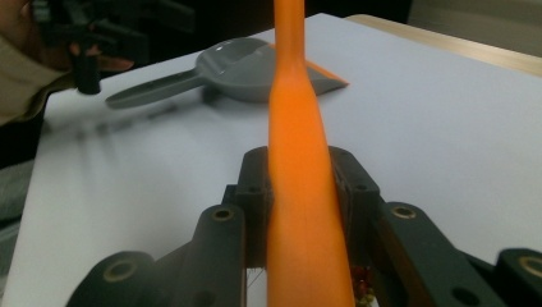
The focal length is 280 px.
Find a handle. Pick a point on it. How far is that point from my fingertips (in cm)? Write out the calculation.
Where the fingertips would meet: pixel (292, 169), depth ≈ 11.2 cm
Handle: pixel (156, 90), depth ≈ 29.4 cm
Ahead = object depth - fingertip depth = 29.4 - 11.2 = 18.2 cm
Right of the fingertips ≈ -13.0 cm
Down from the fingertips ≈ -7.3 cm
Straight-line distance = √(ahead² + right² + down²) = √(18.2² + (-13.0)² + (-7.3)²) = 23.5 cm
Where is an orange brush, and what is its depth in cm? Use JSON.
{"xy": [309, 282], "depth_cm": 6.4}
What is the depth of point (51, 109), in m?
0.370
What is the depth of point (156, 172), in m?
0.252
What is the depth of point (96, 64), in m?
0.268
